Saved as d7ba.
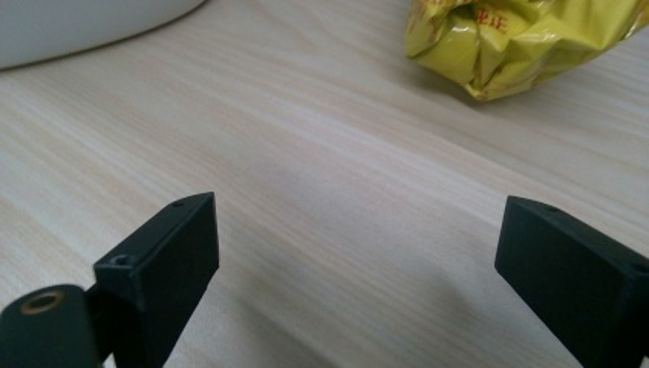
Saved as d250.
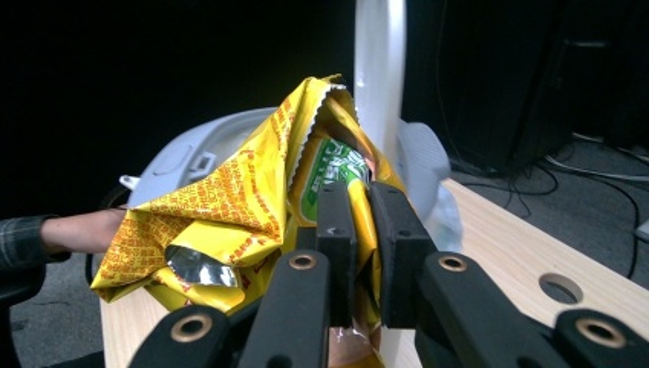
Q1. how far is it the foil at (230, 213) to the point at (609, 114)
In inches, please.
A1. In the real scene, the foil at (230, 213) and the point at (609, 114) are separated by 94 inches, point to point.

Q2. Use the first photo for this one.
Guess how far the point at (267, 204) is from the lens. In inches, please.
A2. The z-distance from the camera to the point at (267, 204) is 5 inches.

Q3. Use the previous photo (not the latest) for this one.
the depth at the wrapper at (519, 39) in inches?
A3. The wrapper at (519, 39) has a depth from the camera of 5 inches.

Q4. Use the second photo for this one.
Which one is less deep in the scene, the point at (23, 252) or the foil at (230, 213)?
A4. Of the foil at (230, 213) and the point at (23, 252), the one nearer the lens is the foil at (230, 213).

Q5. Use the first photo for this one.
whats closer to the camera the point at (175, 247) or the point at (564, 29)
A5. Between the point at (175, 247) and the point at (564, 29), the one that comes first in depth is the point at (175, 247).

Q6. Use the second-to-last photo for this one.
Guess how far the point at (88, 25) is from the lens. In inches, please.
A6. Measured from the camera, the point at (88, 25) is 6 inches away.

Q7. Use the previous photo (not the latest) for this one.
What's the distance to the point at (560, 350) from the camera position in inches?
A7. The distance between the lens and the point at (560, 350) is 4 inches.

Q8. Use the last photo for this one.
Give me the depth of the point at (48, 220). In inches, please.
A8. The distance from the camera to the point at (48, 220) is 17 inches.

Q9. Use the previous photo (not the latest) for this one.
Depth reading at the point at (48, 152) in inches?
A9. The point at (48, 152) appears at a camera distance of 5 inches.

